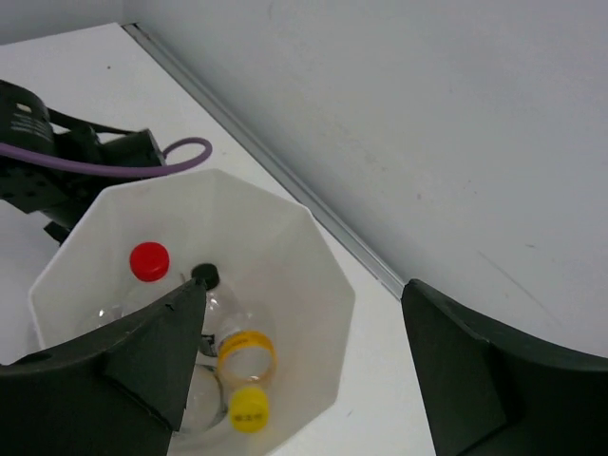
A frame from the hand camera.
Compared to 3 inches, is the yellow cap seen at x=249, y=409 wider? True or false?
false
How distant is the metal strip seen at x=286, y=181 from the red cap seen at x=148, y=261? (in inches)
17.5 inches
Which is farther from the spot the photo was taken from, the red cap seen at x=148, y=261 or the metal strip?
the metal strip
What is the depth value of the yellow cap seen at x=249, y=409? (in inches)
11.3 inches
